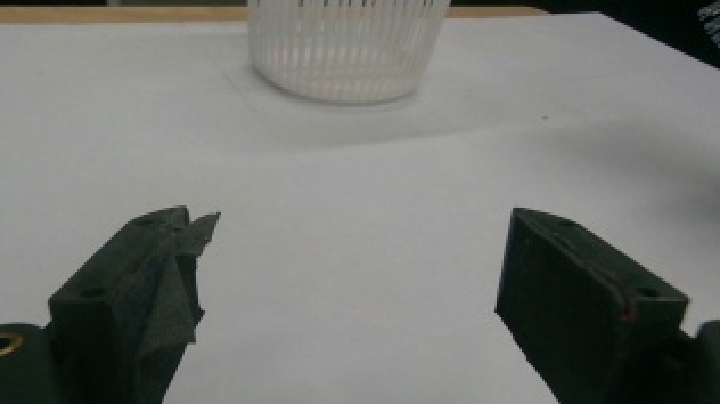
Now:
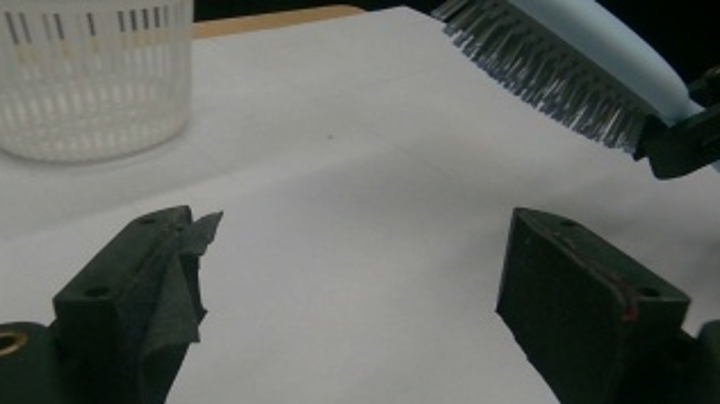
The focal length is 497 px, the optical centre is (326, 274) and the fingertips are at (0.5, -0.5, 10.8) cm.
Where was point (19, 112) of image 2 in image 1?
[284, 56]
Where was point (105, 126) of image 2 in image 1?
[353, 78]
